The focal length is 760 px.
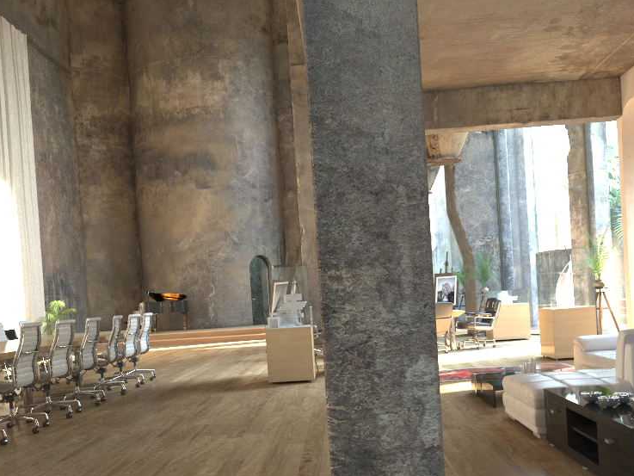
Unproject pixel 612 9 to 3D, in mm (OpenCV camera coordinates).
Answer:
(3028, -2329, 8106)

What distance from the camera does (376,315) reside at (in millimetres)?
2944

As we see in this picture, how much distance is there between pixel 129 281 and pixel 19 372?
1894cm

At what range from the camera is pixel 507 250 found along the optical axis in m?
27.0

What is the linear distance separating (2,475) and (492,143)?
1410 centimetres

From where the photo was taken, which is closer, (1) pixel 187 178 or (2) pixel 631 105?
(2) pixel 631 105

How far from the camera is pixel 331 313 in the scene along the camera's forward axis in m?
2.95

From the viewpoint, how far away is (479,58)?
31.0 feet

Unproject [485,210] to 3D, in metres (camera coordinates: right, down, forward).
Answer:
(3.76, -0.60, 17.10)

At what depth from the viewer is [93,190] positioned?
983 inches

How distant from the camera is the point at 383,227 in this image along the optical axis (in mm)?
2969

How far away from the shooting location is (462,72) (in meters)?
10.0

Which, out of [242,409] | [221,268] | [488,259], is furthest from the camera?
[221,268]

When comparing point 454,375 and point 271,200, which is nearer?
point 454,375

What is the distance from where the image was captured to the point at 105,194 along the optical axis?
25182 mm

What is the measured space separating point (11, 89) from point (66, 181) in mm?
4381

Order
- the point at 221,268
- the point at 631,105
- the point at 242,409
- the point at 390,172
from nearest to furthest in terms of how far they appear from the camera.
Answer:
1. the point at 390,172
2. the point at 242,409
3. the point at 631,105
4. the point at 221,268

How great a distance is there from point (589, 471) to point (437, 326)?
8.56 m

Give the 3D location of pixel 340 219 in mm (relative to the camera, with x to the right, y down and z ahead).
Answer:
(90, -68, 2977)

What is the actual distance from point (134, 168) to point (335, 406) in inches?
964

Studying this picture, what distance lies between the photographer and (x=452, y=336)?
1328 cm

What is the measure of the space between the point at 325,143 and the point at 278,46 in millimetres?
24507

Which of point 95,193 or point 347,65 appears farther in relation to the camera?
point 95,193
